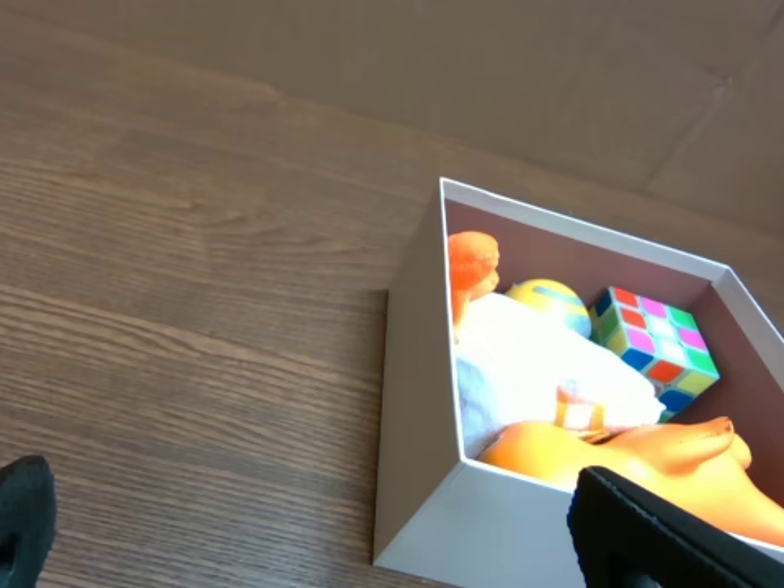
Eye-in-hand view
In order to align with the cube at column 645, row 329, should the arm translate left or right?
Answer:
right
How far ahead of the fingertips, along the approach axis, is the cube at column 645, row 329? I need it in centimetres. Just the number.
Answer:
20.5
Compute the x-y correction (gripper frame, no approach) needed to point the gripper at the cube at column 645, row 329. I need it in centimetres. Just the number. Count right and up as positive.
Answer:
(19.8, -8.5)
